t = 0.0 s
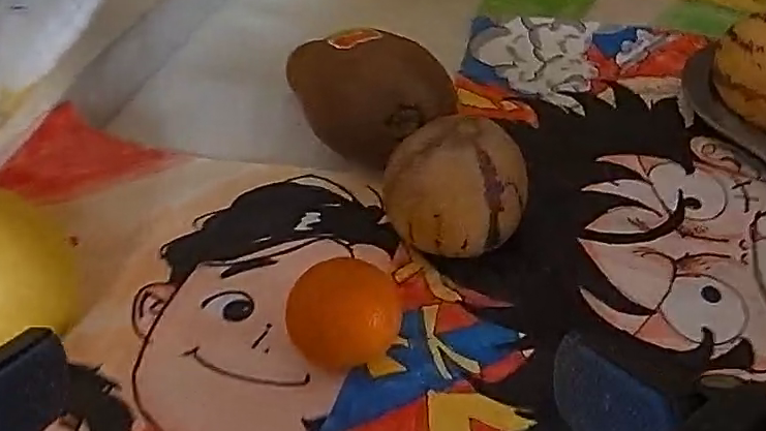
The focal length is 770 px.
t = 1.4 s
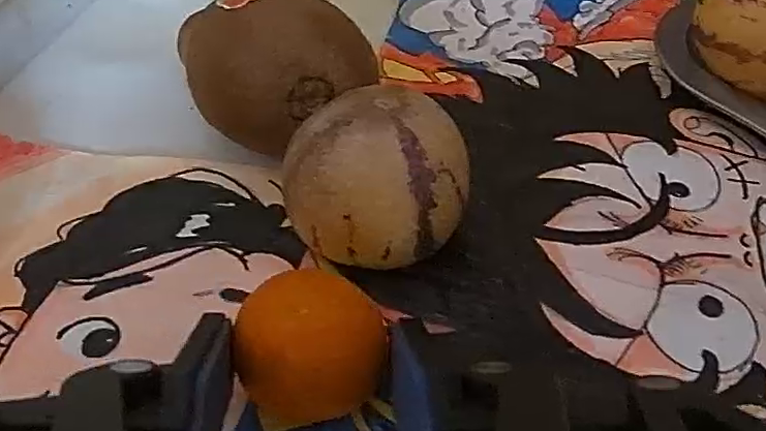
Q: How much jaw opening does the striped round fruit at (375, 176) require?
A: approximately 4.7 cm
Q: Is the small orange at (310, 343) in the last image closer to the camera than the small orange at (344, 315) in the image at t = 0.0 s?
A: yes
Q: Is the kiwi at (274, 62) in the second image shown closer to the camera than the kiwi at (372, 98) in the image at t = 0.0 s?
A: yes
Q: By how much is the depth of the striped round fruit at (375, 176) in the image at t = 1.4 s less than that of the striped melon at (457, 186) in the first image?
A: 5.5 cm
